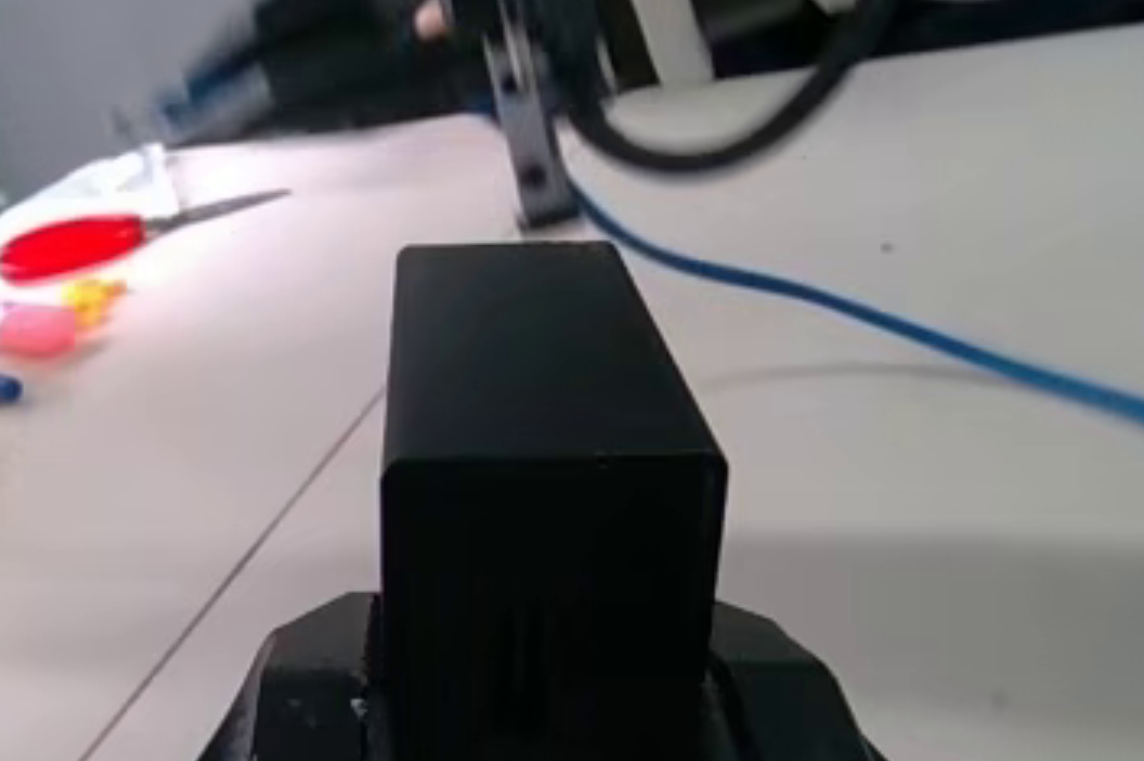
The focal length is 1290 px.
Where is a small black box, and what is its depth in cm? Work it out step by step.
Pixel: (557, 469)
Opposite edges: (388, 699), (697, 699)
Size in the image = 697 − 388 = 309 px
True size ≈ 1.9 cm
Depth = focal length × true size ÷ size in the image = 1290 × 1.9 ÷ 309 = 7.9 cm
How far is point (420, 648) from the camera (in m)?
0.077
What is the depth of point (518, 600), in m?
0.076
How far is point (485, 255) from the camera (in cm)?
11.1
